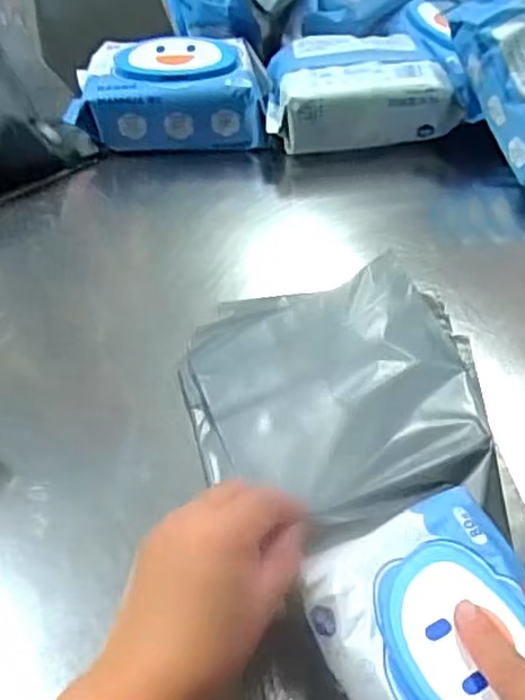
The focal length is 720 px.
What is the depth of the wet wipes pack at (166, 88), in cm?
70.2
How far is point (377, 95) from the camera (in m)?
0.668
